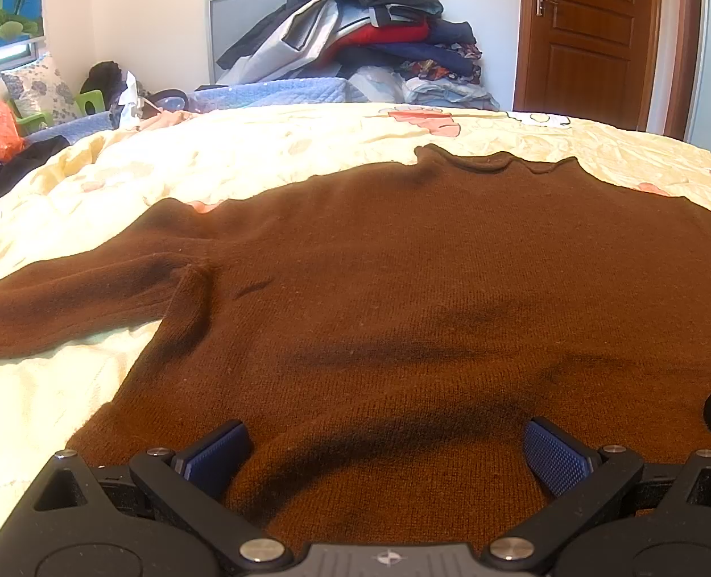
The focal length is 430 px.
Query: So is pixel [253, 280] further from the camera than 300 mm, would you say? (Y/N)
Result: N
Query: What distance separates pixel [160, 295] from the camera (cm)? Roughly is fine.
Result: Close to 20 cm.
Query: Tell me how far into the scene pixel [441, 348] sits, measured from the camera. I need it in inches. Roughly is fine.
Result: 7 in.
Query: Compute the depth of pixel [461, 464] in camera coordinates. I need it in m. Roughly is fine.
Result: Depth: 0.13 m.
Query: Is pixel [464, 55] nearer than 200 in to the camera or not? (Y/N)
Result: Y
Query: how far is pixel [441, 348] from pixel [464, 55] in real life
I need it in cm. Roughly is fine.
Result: roughly 210 cm
